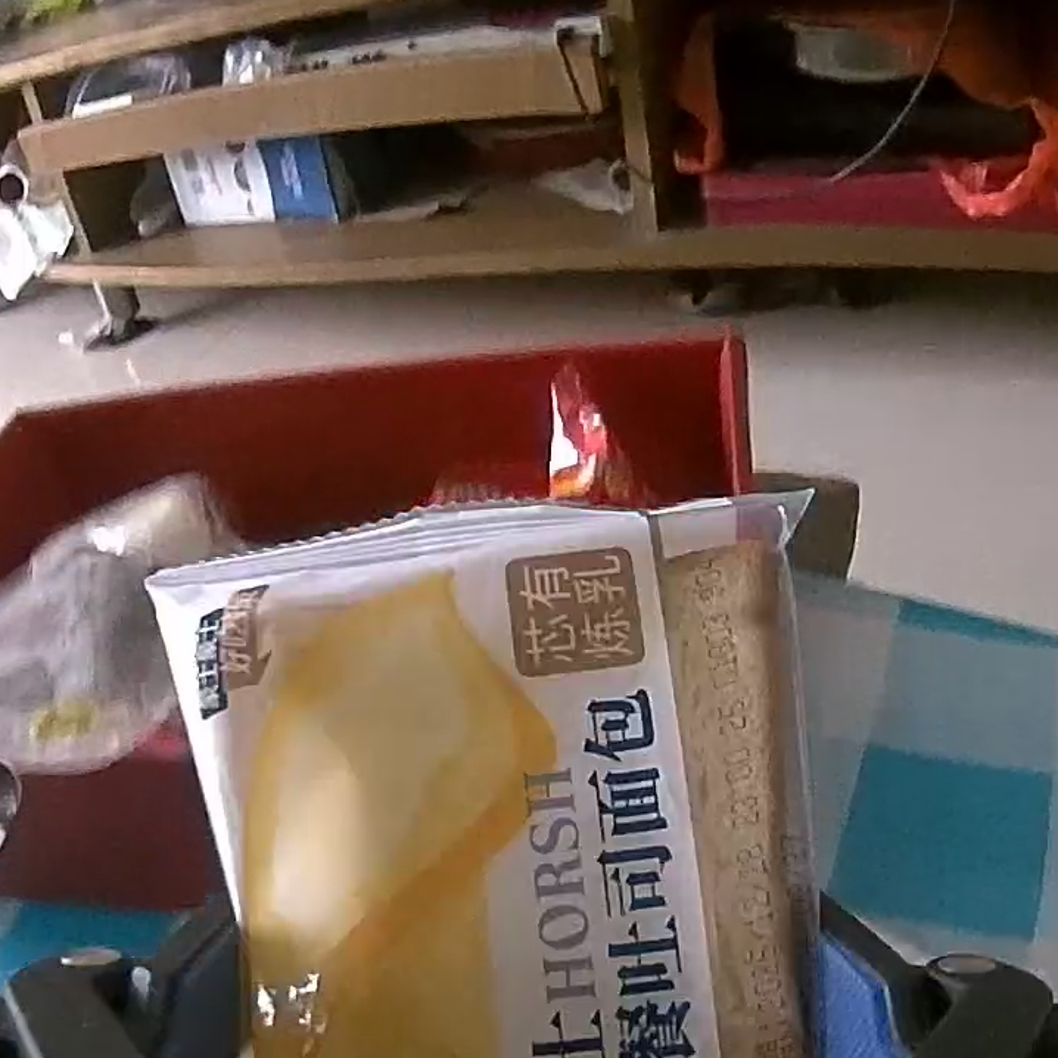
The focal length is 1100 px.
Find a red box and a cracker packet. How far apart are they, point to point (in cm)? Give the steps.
Red box: pixel (351, 445), depth ≈ 39.7 cm
Cracker packet: pixel (498, 758), depth ≈ 13.2 cm
Gap across the image ≈ 10.6 cm
Depth gap = 39.7 - 13.2 = 26.5 cm
Total distance = √(gap across the image² + depth gap²) = √(10.6² + 26.5²) = 28.5 cm
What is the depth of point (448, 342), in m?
1.082
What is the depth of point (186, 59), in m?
0.984
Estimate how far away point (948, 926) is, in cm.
25.4
